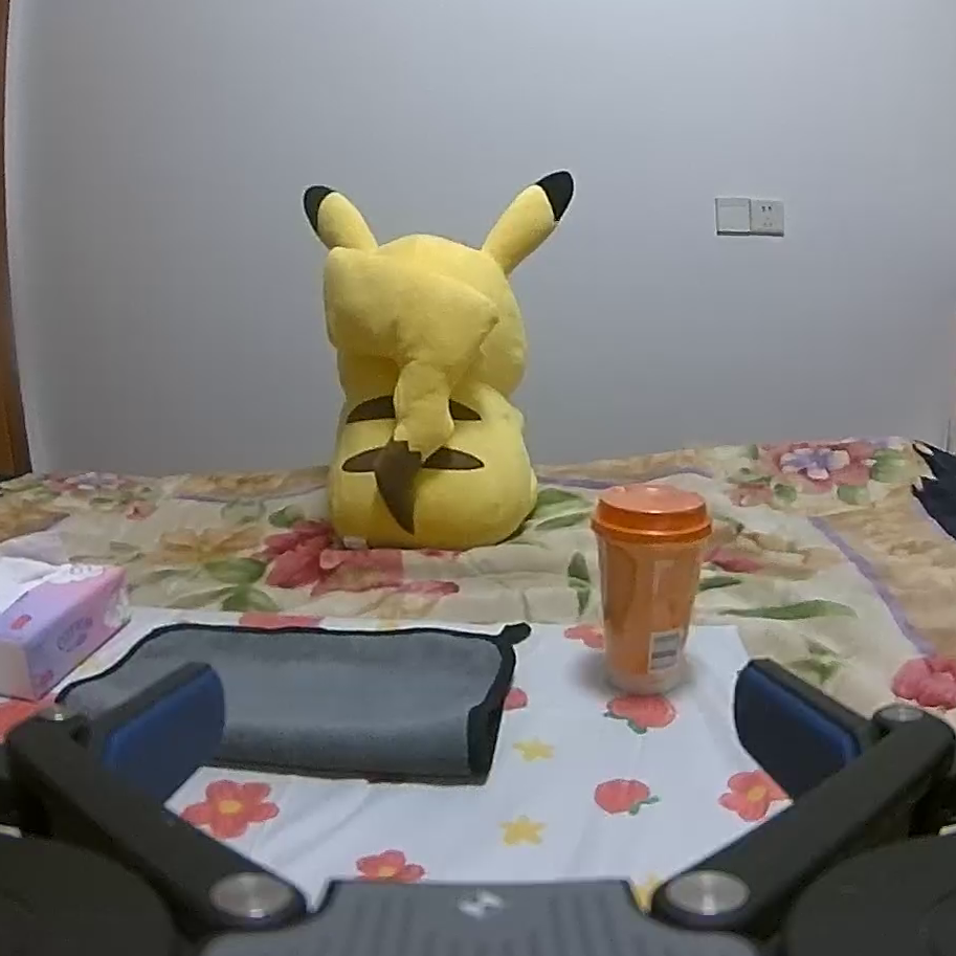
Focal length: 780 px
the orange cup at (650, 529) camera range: 491 millimetres.
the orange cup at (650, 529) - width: 65 millimetres.
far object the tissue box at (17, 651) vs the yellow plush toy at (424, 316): The yellow plush toy.
